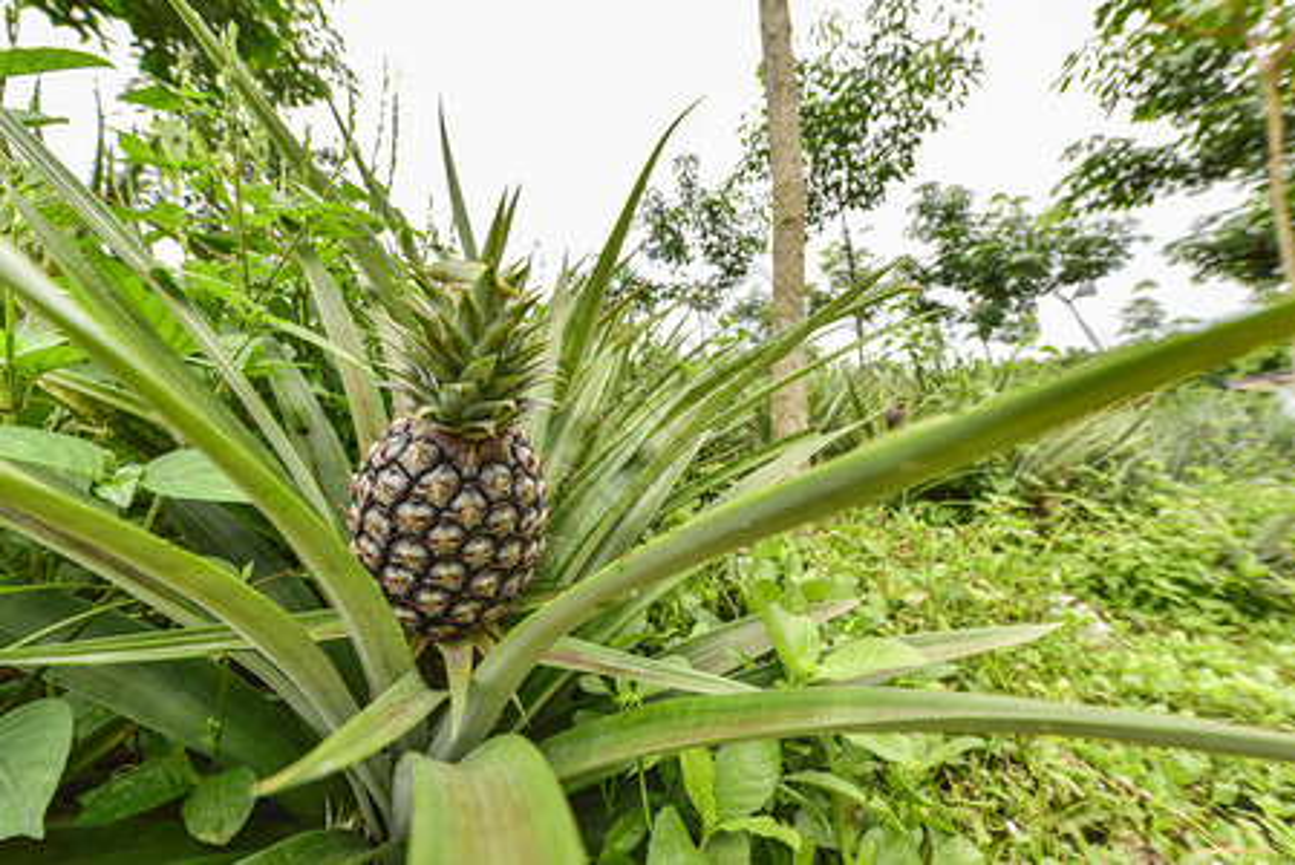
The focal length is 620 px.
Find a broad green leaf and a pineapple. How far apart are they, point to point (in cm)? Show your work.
Broad green leaf: at (361, 733), depth ≈ 29.4 cm
Pineapple: at (457, 459), depth ≈ 44.4 cm
Gap in the image plane ≈ 12.4 cm
Depth gap = 44.4 - 29.4 = 15.0 cm
Straight-line distance = √(gap in the image plane² + depth gap²) = √(12.4² + 15.0²) = 19.5 cm
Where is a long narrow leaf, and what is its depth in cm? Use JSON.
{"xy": [638, 670], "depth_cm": 38.0}
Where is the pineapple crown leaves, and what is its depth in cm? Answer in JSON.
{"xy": [471, 350], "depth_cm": 44.8}
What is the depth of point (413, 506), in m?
0.430
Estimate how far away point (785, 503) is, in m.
0.218
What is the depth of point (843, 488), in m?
0.213
